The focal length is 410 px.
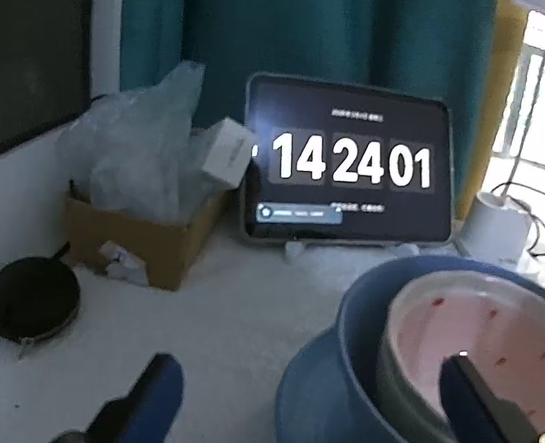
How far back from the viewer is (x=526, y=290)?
205 mm

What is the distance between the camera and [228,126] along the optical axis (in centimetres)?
33.8

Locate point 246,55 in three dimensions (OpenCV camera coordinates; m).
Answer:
(-0.033, -0.199, 0.459)

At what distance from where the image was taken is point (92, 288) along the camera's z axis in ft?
1.085

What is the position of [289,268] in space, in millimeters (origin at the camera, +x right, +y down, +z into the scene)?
(16, 45, 392)

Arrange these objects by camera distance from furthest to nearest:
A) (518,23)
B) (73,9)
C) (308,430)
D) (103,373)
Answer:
(518,23) → (73,9) → (103,373) → (308,430)

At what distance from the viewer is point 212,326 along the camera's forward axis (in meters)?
0.310

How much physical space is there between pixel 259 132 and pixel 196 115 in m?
0.142

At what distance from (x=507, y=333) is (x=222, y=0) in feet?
1.460

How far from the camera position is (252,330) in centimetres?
31.1

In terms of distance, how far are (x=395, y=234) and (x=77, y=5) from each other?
41.6 cm

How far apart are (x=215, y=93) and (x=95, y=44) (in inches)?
6.59

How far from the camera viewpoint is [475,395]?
0.082 metres

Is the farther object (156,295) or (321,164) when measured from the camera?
(321,164)

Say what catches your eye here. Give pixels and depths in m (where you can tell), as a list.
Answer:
- blue bowl (363, 359)
- cardboard box (137, 233): 0.319 m
- black disc (32, 298): 0.275 m
- pink strawberry-patterned bowl (502, 352): 0.203 m

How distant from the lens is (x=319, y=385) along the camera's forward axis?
0.230 m

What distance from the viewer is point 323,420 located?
0.682ft

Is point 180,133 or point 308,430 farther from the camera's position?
point 180,133
